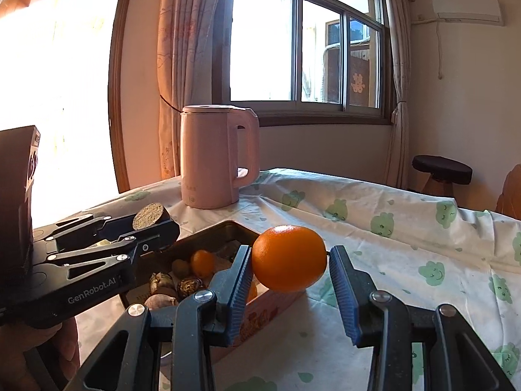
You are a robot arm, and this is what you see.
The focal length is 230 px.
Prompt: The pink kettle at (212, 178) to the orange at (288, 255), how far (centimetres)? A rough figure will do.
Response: about 40 cm

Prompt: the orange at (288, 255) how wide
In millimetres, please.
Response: about 37 mm

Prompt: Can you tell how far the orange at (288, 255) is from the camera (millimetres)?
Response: about 103 mm

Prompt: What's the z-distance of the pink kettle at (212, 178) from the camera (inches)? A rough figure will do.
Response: about 18 in

